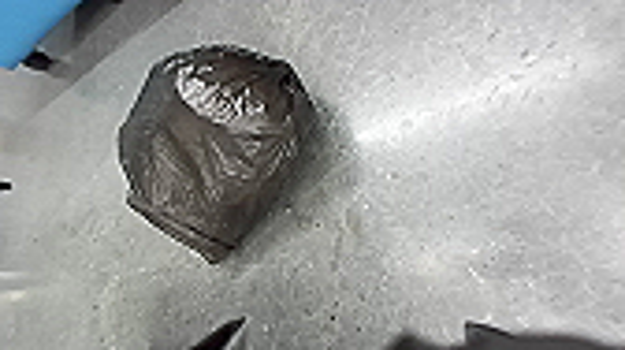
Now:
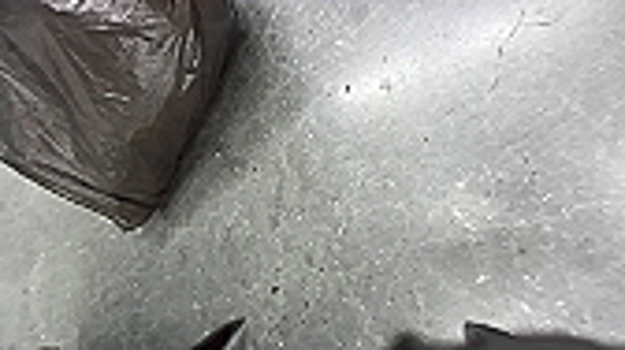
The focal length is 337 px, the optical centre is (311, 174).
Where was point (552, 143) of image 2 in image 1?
[534, 230]
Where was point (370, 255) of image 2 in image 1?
[409, 296]
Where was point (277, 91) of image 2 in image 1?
[338, 169]
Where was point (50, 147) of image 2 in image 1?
[177, 203]
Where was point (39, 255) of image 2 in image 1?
[112, 277]
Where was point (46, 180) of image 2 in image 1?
[165, 226]
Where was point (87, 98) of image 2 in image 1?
[214, 174]
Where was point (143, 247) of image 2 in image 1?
[217, 277]
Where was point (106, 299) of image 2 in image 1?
[177, 319]
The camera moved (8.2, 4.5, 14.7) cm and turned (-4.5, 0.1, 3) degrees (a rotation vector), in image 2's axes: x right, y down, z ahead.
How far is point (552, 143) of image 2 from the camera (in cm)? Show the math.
Same point in image 1: (534, 230)
Lens distortion: small
Without the rotation = (534, 230) rotated by (4.5, -0.1, -3) degrees = (533, 191)
Parallax in y = 191 - 143 = 48 px
Pixels from centre = 191 - 174 = 17 px
Depth = (focal length × move down - pixels from centre × move ahead) / parallax = (337 × 4.5 - 17 × 14.7) / 48 = (1516.5 - 249.9) / 48 = 1266.6 / 48 = 26.4 cm
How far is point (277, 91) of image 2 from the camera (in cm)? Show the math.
Same point in image 1: (338, 169)
Lens distortion: small
Without the rotation = (338, 169) rotated by (4.5, -0.1, -3) degrees = (337, 141)
Parallax in x = 337 - 277 = 60 px
Pixels from centre = 337 - 311 = 26 px
Depth = (focal length × move right - pixels from centre × move ahead) / parallax = (337 × 8.2 - 26 × 14.7) / 60 = (2763.4 - 382.2) / 60 = 2381.2 / 60 = 39.7 cm
